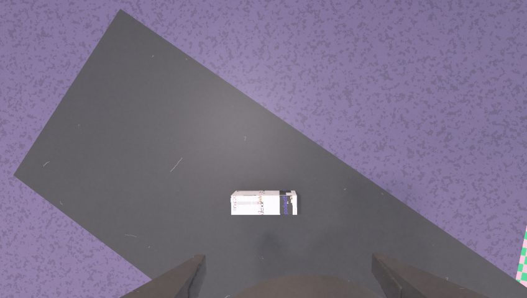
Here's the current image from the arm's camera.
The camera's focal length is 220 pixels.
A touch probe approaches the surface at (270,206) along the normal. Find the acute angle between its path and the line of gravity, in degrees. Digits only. 0
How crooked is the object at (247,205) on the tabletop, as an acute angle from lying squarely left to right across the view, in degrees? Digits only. 1
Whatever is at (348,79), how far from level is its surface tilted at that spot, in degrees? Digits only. 0
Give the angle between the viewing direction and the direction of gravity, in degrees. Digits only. 4
